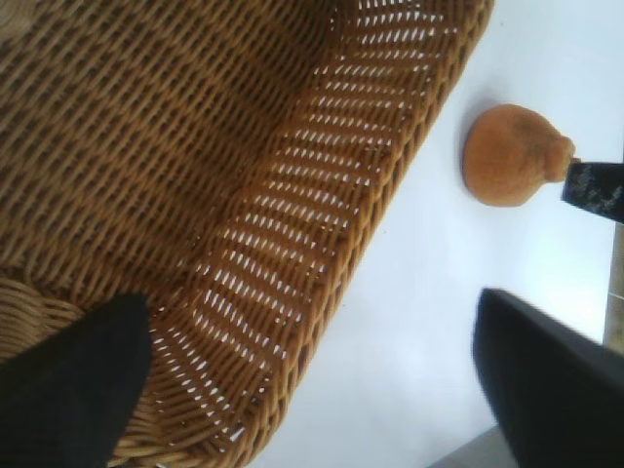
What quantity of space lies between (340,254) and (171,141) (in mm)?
103

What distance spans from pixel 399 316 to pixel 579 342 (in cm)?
33.9

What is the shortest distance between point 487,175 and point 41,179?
341mm

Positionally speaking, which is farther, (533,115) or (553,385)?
(533,115)

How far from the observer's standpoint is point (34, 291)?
22.3 cm

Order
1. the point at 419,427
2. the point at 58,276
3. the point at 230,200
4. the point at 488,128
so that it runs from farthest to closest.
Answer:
the point at 488,128
the point at 230,200
the point at 58,276
the point at 419,427

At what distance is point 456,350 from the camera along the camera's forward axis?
488 millimetres

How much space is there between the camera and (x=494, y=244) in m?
0.50

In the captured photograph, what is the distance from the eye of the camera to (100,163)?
0.23 meters

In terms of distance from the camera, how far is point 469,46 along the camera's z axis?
0.817 feet

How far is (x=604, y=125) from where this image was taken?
59.5 centimetres

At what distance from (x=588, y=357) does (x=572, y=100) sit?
52.7cm

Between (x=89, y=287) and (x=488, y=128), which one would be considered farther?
(x=488, y=128)

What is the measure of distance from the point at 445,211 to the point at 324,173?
210 millimetres

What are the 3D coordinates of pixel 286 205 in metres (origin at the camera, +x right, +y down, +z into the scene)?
(-0.017, -0.008, 0.265)

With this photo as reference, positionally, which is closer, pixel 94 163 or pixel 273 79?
pixel 94 163

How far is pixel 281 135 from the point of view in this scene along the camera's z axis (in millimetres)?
288

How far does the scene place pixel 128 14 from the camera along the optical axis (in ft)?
0.76

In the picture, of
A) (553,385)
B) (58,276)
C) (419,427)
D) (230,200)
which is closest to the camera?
(419,427)

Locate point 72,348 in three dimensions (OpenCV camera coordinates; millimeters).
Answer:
(-43, 22, 89)

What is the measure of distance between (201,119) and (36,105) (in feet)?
0.25

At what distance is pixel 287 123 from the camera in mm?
291

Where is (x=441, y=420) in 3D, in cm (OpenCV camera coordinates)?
(1.6, 2.5, 6.4)
